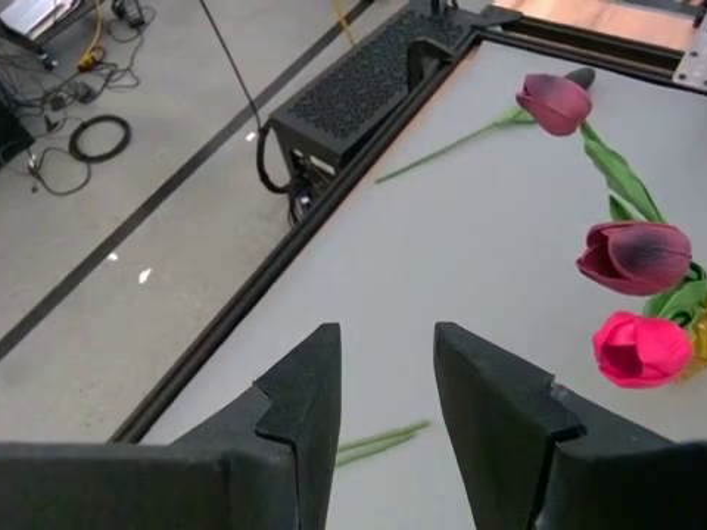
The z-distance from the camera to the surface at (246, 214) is 1.76 meters.
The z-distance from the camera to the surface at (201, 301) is 1.58 meters.
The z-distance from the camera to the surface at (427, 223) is 0.59 meters.
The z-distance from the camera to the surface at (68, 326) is 1.59 meters.
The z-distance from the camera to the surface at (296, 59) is 2.26 meters.
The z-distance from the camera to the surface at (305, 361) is 0.08 meters.
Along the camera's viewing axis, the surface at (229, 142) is 1.99 meters out.
